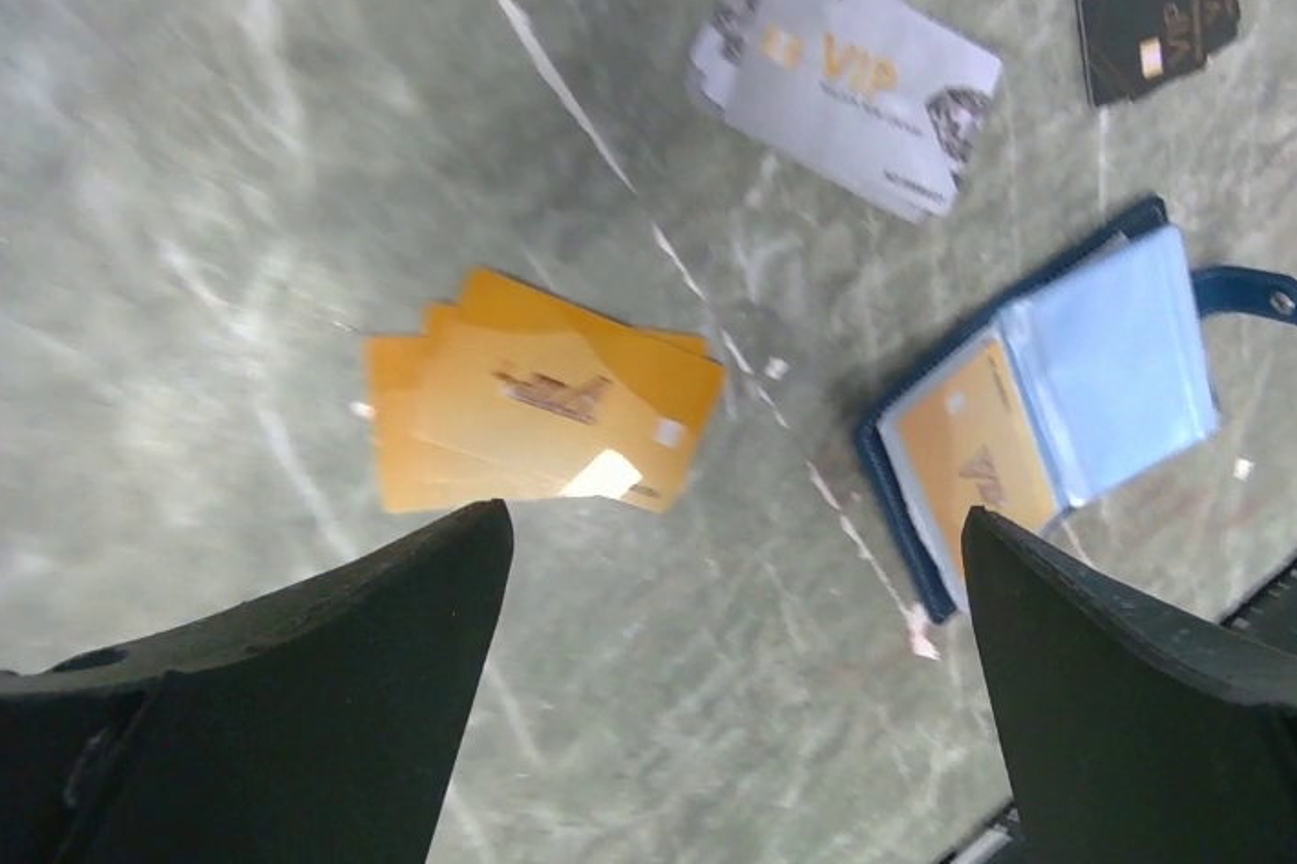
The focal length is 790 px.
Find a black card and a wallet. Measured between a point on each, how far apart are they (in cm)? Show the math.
Black card: pixel (1153, 28), depth ≈ 28.1 cm
Wallet: pixel (1056, 397), depth ≈ 30.6 cm
Offset across the image ≈ 13.4 cm
Depth offset = 30.6 − 28.1 = 2.5 cm
Total distance = √(offset across the image² + depth offset²) = √(13.4² + 2.5²) = 13.6 cm
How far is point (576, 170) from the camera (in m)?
0.229
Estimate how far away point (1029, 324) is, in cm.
29.2
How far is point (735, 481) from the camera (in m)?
0.277
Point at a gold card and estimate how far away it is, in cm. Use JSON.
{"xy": [965, 430], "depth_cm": 28.7}
